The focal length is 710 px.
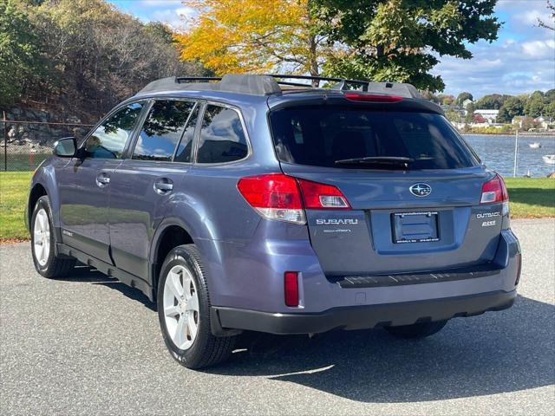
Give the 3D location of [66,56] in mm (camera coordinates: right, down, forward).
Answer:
(-14480, -10377, 48656)

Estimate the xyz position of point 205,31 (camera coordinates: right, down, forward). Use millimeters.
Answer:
(-2379, -5868, 23594)

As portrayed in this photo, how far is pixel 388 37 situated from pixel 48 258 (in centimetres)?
1132

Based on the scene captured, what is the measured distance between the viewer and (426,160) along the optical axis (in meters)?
4.58

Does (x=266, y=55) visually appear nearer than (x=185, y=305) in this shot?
No

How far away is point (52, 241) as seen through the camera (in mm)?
6906

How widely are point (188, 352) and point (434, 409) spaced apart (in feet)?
5.17

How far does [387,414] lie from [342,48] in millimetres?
21876

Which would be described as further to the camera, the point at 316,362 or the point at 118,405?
the point at 316,362

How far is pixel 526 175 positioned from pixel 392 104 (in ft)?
109

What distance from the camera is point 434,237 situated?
4.38m

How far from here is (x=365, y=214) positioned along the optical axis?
13.6 feet

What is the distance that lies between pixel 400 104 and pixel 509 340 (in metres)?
2.19

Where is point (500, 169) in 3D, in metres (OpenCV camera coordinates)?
(11.72, -2.03, 37.25)

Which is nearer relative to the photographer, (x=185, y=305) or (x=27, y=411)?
(x=27, y=411)

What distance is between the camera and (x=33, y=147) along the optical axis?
3791 cm

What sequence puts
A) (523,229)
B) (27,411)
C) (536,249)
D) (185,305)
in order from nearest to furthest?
(27,411), (185,305), (536,249), (523,229)

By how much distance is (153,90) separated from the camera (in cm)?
577

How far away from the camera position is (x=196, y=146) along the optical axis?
482 centimetres

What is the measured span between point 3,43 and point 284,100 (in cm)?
4295

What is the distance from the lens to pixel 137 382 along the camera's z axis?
4.42 metres

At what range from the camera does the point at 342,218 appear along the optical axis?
4.06m

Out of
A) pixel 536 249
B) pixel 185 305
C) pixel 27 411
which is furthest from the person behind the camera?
pixel 536 249
